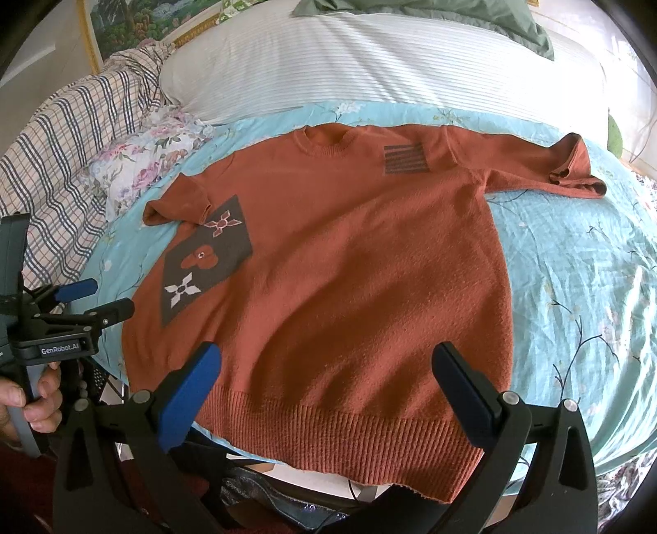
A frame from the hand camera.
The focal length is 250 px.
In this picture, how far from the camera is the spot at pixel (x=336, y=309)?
22.0 centimetres.
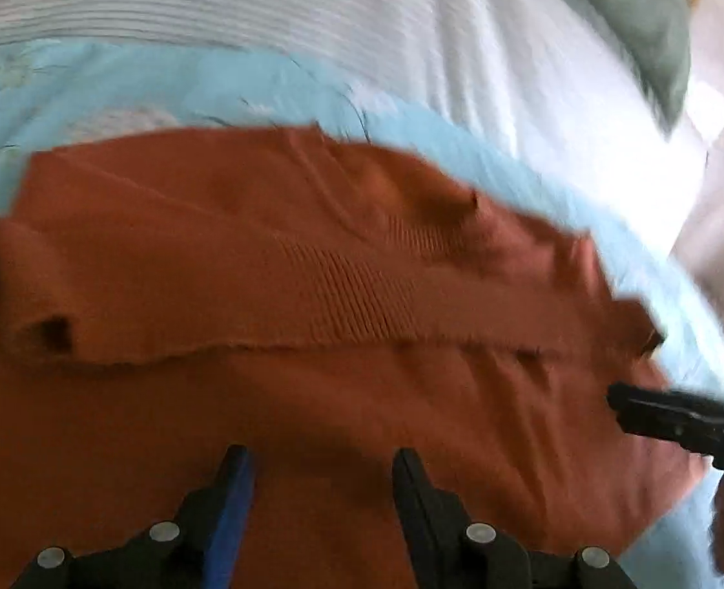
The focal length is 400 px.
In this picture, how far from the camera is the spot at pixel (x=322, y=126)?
28.1 centimetres.
